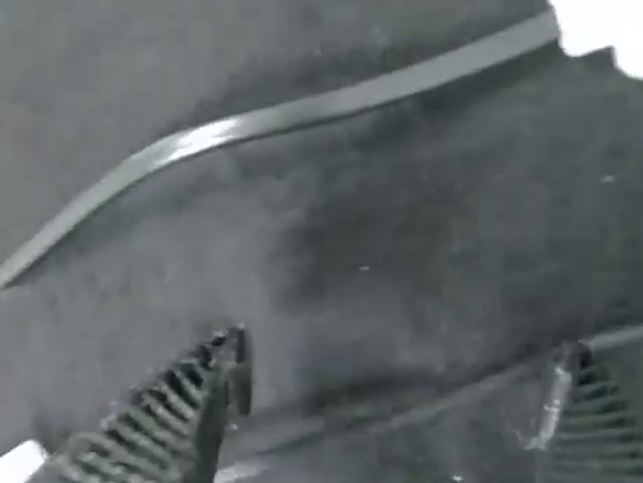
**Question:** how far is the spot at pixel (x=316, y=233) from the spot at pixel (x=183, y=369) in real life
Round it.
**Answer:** 4 cm

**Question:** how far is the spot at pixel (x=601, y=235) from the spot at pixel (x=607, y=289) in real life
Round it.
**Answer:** 1 cm

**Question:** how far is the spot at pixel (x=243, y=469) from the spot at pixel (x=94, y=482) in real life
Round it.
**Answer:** 7 cm

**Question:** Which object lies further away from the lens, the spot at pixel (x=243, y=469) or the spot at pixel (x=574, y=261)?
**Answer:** the spot at pixel (x=243, y=469)

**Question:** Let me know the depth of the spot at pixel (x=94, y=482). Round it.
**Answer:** 9 cm

